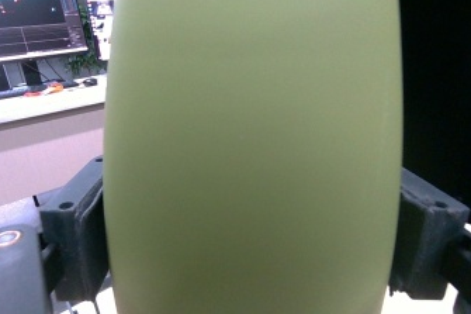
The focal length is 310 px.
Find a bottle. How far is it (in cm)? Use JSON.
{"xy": [252, 137], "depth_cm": 5.5}
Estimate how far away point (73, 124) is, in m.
1.39
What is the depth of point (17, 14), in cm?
151.5
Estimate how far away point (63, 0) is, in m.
1.62
